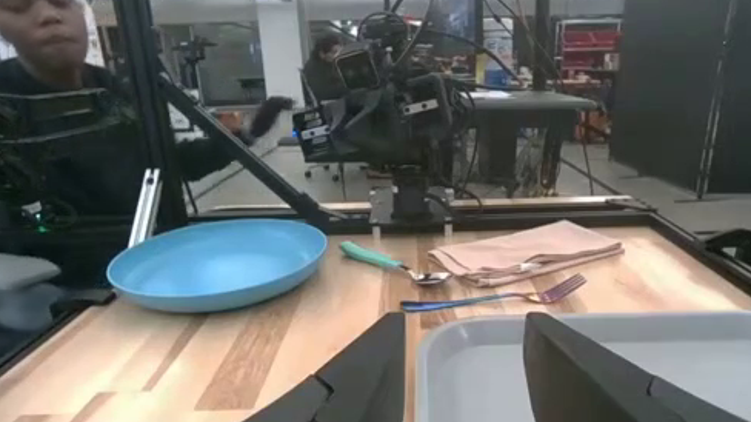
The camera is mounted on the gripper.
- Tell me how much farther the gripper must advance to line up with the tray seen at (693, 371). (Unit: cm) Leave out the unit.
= 25.1
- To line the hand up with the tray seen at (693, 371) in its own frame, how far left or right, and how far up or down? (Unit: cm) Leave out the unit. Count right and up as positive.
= [21.5, -18.6]
